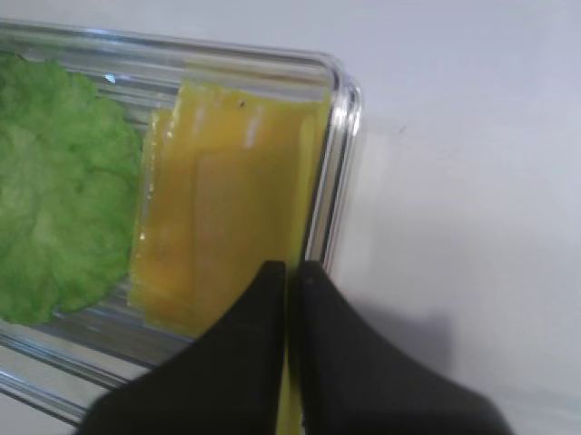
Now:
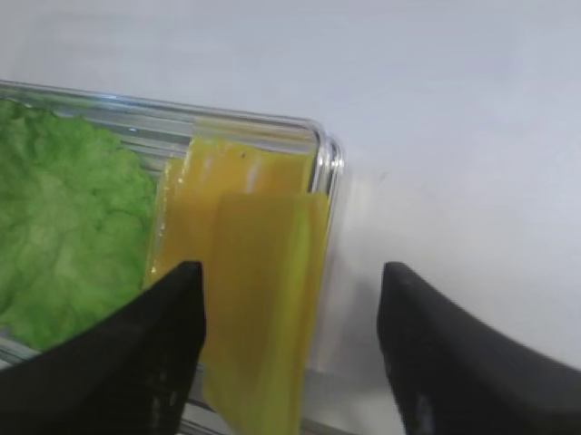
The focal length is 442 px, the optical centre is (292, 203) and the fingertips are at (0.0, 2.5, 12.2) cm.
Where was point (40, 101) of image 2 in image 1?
[6, 41]
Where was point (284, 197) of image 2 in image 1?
[288, 154]
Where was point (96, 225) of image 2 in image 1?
[77, 186]
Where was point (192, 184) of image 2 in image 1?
[183, 138]
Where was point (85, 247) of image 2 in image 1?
[65, 211]
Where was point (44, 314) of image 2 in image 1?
[23, 285]
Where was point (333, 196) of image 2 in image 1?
[350, 151]
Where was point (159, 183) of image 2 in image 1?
[145, 138]
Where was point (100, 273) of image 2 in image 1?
[83, 239]
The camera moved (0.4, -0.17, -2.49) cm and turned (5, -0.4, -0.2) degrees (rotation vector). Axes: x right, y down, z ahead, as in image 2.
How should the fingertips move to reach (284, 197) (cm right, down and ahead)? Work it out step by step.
Same point in image 1: (288, 154)
Lens distortion: small
Without the rotation = (288, 154) rotated by (-5, 0.4, 0.2) degrees = (291, 193)
Parallax in x = 291 - 284 = 7 px, too small to triangulate
Depth by eye: about 15.8 cm
Right of the camera = (x - centre x) * depth / focal length = (284 - 292) * 15.8 / 442 = -0.3 cm
Down from the camera = (y - centre y) * depth / focal length = (197 - 203) * 15.8 / 442 = -0.2 cm
Offset = (right, down, depth) - fingertips = (-0.3, -0.2, 15.8) - (0.0, 2.5, 12.2) = (-0.3, -2.7, 3.6) cm
Between the fingers? no
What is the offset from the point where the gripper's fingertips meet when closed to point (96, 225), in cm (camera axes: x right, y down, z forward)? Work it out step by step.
Same point in image 1: (77, 186)
Lens distortion: small
Without the rotation = (77, 186) rotated by (-5, 0.4, 0.2) degrees = (81, 224)
Parallax in x = 81 - 96 = -15 px
Pixels from centre = 81 - 292 = -211 px
Depth = (focal length * move right - pixels from centre * move ahead) / parallax = (442 * 0.4 - (-211) * (-2.49)) / (-15) = (176.8 - 525.39) / (-15) = -348.59 / (-15) = 23.2 cm
Right of the camera = (x - centre x) * depth / focal length = (96 - 292) * 23.2 / 442 = -10.3 cm
Down from the camera = (y - centre y) * depth / focal length = (225 - 203) * 23.2 / 442 = 1.2 cm
Offset = (right, down, depth) - fingertips = (-10.3, 1.2, 23.2) - (0.0, 2.5, 12.2) = (-10.3, -1.3, 11.0) cm
Between the fingers? no
